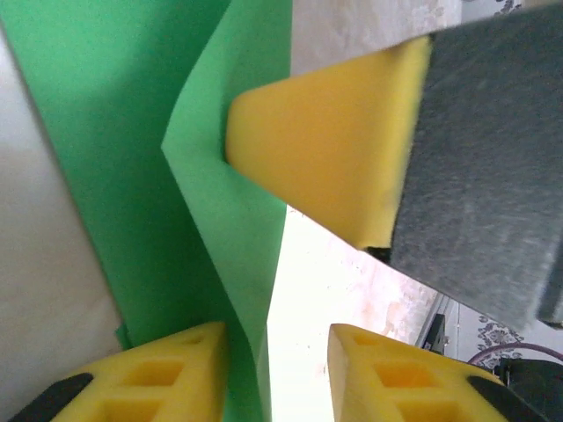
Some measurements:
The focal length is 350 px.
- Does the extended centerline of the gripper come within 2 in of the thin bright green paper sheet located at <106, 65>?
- no
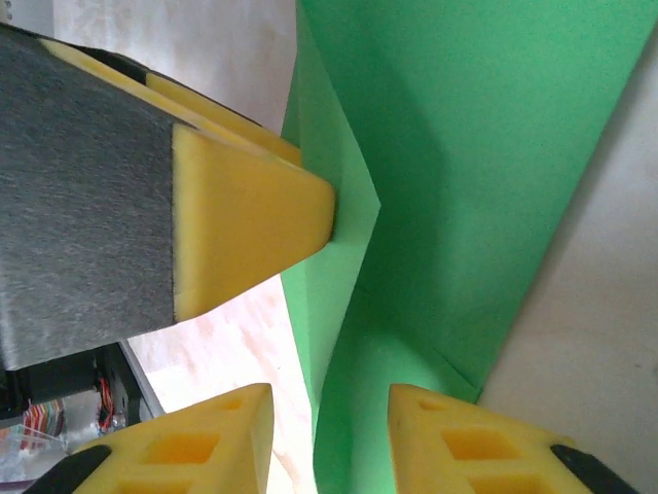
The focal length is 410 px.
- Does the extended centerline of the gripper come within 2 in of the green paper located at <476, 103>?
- no
